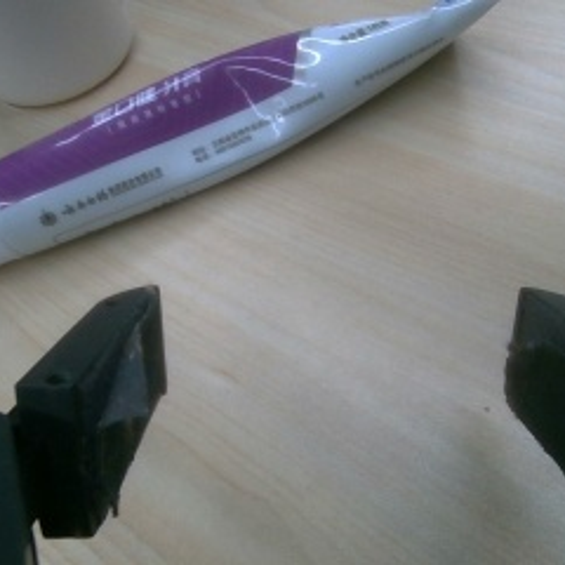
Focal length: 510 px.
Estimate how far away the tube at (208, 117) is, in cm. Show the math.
Physical size ≈ 3.6 cm
Endpoints: (188, 70), (234, 175)
Apparent size = sqrt((234 - 188)^2 + (175 - 70)^2) = 115 px
Depth = focal length * physical size / apparent size = 510 * 3.6 / 115 = 16.0 cm
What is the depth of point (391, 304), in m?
0.144
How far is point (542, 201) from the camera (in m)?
0.155
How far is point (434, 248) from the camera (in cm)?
15.1
